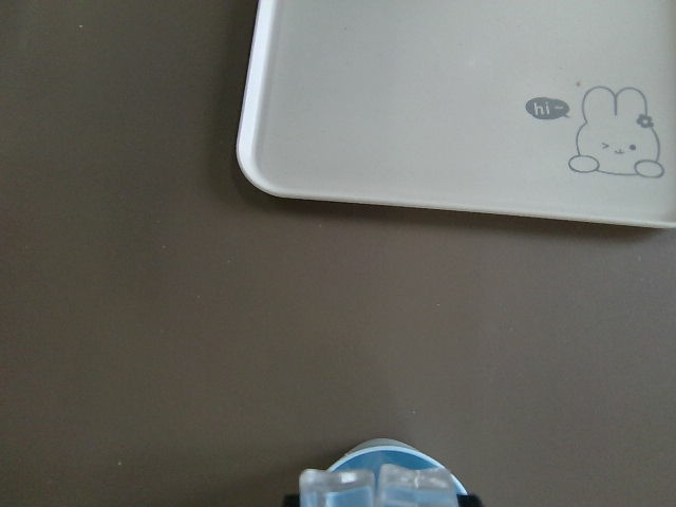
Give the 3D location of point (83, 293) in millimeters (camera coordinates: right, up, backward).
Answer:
(-166, -27, -318)

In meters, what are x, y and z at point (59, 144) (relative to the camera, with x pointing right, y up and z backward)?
(-0.195, 0.075, -0.340)

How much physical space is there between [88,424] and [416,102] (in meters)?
0.29

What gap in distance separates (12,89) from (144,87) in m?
0.10

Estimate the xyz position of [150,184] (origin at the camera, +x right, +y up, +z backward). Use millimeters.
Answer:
(-128, 46, -331)

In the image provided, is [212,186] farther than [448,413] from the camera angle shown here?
Yes

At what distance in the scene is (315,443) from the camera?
0.958 ft

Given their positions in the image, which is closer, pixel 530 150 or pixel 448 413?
pixel 448 413

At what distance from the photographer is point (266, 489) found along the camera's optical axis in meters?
0.29

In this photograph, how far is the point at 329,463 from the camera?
289 millimetres

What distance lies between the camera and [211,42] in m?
0.35

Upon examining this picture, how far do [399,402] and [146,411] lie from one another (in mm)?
155

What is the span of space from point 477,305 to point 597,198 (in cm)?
10.4

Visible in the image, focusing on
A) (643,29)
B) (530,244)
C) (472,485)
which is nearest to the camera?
(472,485)

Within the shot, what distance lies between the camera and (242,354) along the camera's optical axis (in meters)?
0.30

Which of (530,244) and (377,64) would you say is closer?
(530,244)

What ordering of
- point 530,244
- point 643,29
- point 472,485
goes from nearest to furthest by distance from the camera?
point 472,485, point 530,244, point 643,29

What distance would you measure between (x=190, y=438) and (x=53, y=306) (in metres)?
0.12

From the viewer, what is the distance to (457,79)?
33.4 cm

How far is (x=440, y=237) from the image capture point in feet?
1.03

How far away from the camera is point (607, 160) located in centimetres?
31.7

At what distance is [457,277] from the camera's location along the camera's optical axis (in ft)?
1.01

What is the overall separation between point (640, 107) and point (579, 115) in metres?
0.04
